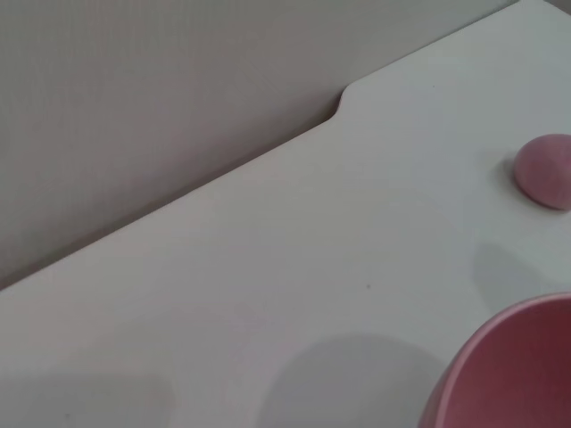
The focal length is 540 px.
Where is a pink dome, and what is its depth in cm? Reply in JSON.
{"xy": [546, 172], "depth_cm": 44.1}
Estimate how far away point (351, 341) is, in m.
0.34
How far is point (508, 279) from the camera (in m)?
0.40
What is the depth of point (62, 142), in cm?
31.1
